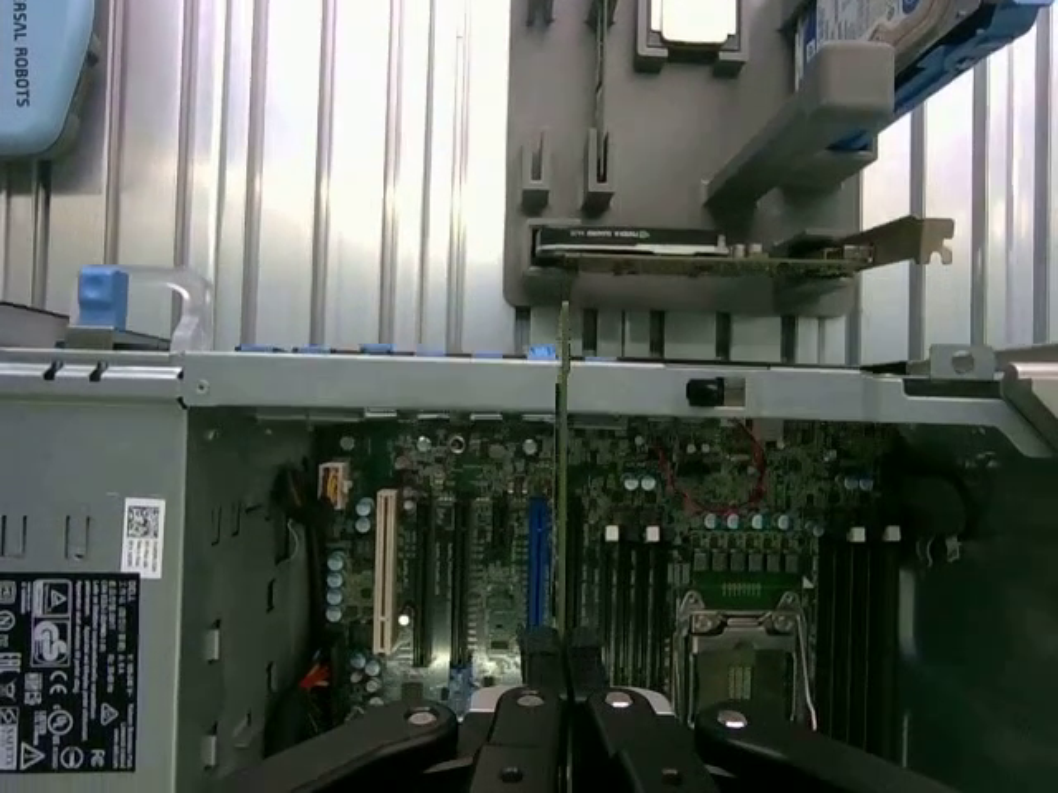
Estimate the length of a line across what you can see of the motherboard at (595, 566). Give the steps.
Physical span ≈ 27.2 cm
Edges: (326, 565), (817, 567)
Span in pixels = √((817 − 326)² + (567 − 565)²) = 491 px
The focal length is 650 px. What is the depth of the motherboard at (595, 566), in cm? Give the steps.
Depth = focal length × physical span ÷ span in pixels = 650 × 27.2 ÷ 491 = 36.0 cm
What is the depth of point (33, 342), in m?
0.229
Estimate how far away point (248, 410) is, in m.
0.247
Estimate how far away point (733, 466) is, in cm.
36.6
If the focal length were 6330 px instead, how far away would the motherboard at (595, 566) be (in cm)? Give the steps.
Depth = focal length × physical span ÷ span in pixels = 6330 × 27.2 ÷ 491 = 350.7 cm
